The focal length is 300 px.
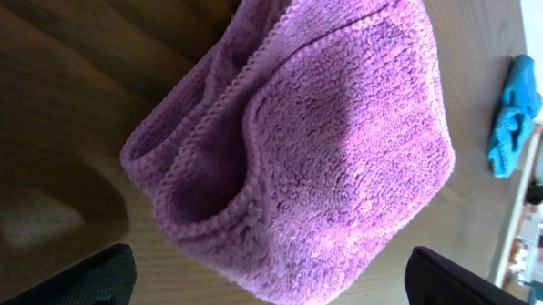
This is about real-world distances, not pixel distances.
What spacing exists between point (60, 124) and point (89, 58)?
0.022 m

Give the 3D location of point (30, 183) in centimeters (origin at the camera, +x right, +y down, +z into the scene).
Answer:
(-7.0, 0.9, 8.4)

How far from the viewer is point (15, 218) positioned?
0.272 feet

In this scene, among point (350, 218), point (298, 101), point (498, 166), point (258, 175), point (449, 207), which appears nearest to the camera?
point (258, 175)

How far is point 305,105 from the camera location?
0.335 ft

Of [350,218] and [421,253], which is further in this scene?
[350,218]

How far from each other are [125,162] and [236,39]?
0.056 meters

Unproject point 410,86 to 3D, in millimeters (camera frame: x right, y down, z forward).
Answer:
(51, -24, 109)

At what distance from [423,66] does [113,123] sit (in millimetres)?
109

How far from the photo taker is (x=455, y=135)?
0.365 meters

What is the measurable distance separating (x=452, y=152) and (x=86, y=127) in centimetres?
15.8

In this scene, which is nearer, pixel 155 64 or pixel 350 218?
pixel 155 64

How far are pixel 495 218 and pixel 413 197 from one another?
2.485 ft

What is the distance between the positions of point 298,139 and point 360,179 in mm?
40

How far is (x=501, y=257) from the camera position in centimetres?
102.2

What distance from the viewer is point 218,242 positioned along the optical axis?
7.5cm

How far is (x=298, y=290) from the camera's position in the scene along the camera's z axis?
0.123m

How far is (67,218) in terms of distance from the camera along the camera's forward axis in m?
0.092

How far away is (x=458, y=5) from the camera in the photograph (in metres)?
0.296

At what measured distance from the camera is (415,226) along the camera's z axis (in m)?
0.328

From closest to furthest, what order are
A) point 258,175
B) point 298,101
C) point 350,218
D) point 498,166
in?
point 258,175 < point 298,101 < point 350,218 < point 498,166

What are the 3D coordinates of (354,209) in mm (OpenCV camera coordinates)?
(37, 26, 134)

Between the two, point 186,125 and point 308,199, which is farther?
point 308,199
